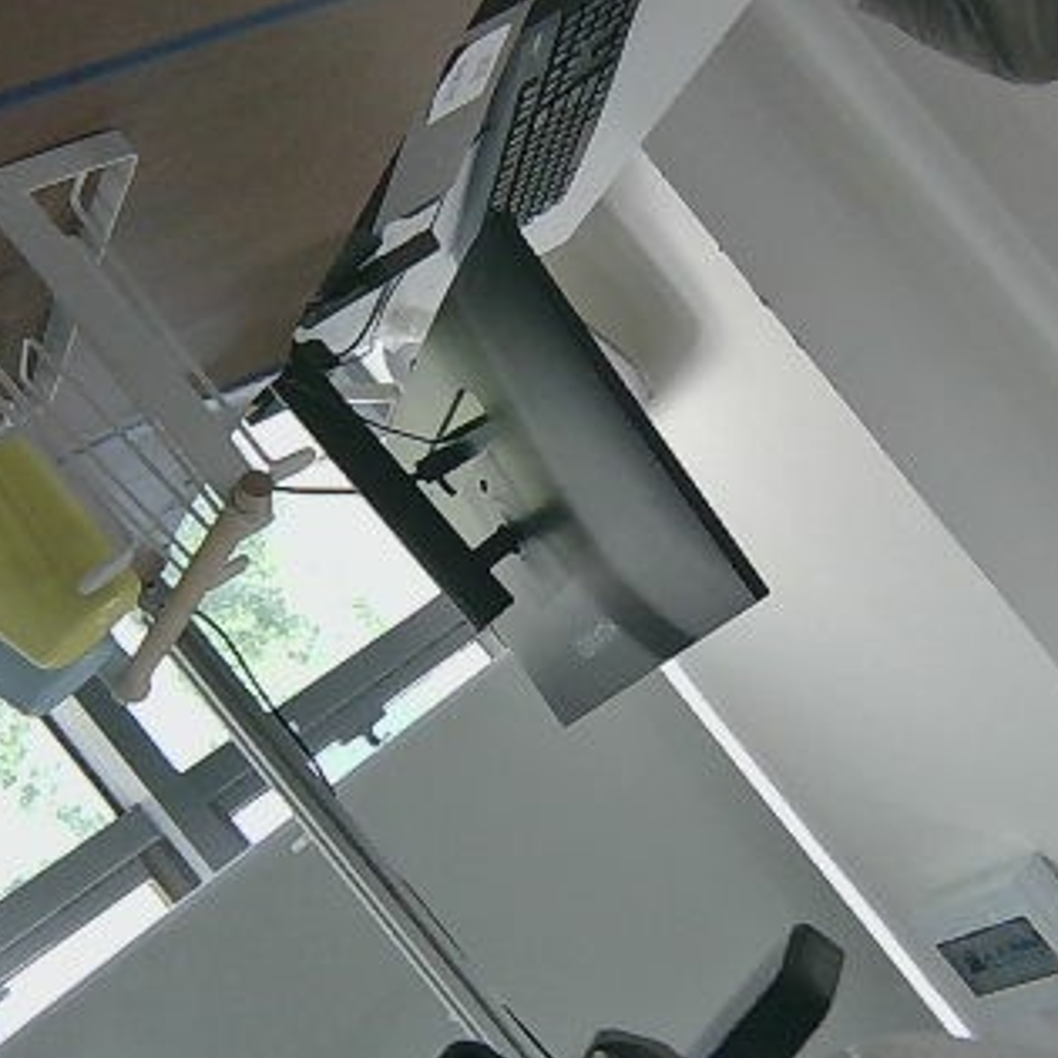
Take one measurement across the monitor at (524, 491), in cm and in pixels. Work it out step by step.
Actual size ≈ 31.1 cm
Edge pixels: (423, 343), (647, 670)
Size in the image = √((647 - 423)² + (670 - 343)²) = 396 px
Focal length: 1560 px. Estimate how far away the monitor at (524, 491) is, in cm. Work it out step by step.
Distance = focal length × actual size / size in the image = 1560 × 31.1 / 396 = 122.5 cm
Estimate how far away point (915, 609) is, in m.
2.530
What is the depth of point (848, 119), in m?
2.515
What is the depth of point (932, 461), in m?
2.425
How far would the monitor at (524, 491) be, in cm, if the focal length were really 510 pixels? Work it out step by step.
Distance = focal length × actual size / size in the image = 510 × 31.1 / 396 = 40.1 cm
